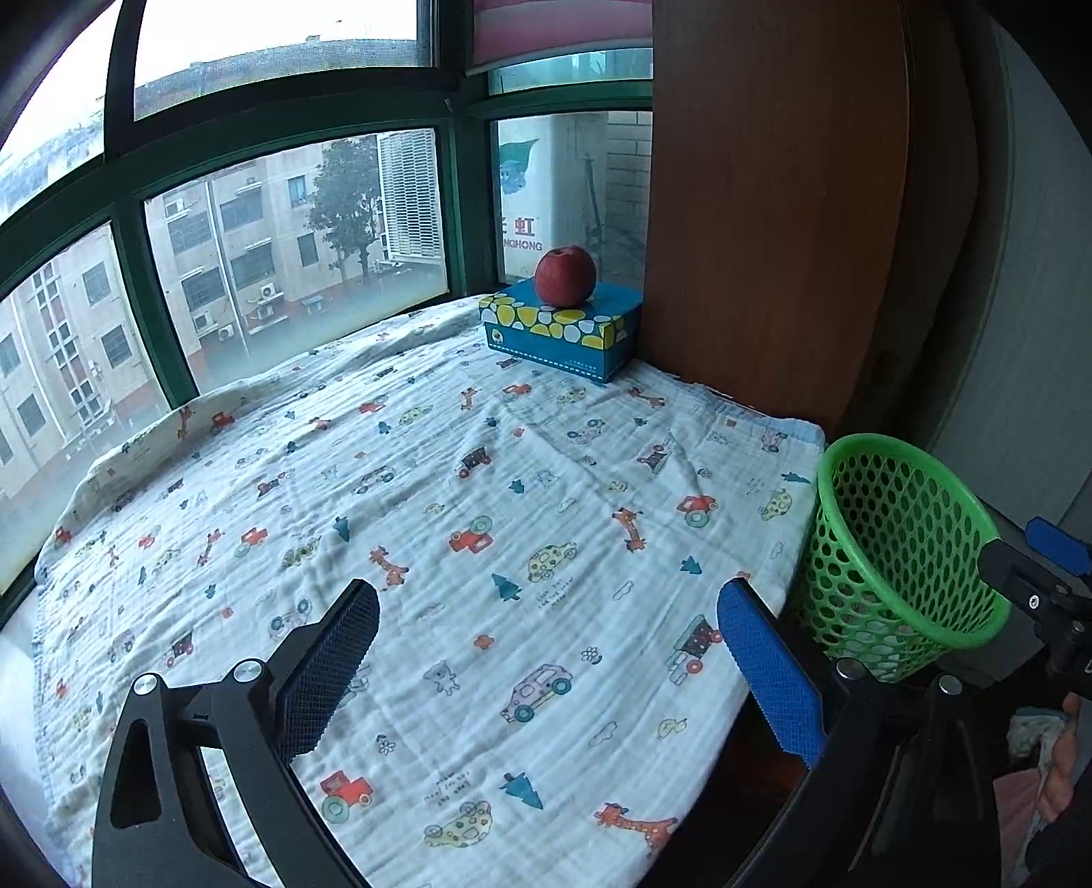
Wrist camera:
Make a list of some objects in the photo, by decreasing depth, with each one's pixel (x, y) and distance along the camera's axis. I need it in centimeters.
red apple: [566, 276], 51.3 cm
blue cardboard box: [594, 339], 51.0 cm
white patterned cloth: [547, 686], 26.1 cm

